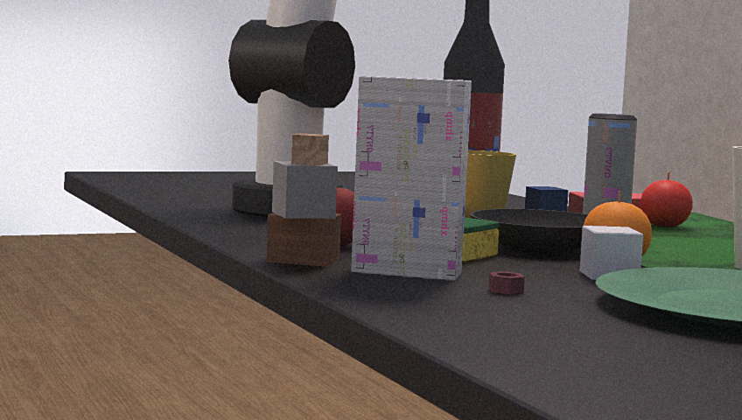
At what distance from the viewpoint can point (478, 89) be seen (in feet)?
4.625

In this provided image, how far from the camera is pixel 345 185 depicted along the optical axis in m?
1.725

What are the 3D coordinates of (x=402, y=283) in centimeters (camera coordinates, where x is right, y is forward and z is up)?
(2.6, 94.4, -6.0)

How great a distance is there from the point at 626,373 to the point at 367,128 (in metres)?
0.362

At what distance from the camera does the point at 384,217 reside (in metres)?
0.970

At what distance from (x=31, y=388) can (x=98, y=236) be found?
2.559m

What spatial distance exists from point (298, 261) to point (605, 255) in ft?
0.871

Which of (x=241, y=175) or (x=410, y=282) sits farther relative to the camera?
(x=241, y=175)

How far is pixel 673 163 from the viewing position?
6015mm

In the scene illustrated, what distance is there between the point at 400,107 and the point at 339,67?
40.0 centimetres

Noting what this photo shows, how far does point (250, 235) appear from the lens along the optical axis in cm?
117.1

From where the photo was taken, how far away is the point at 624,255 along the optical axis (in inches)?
39.04

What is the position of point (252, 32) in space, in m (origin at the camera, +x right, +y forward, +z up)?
(-0.138, 1.342, 0.206)

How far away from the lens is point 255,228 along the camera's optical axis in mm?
1223

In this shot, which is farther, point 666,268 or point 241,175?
point 241,175

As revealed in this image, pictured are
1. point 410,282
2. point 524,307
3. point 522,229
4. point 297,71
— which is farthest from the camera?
point 297,71

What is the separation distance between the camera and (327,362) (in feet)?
10.673
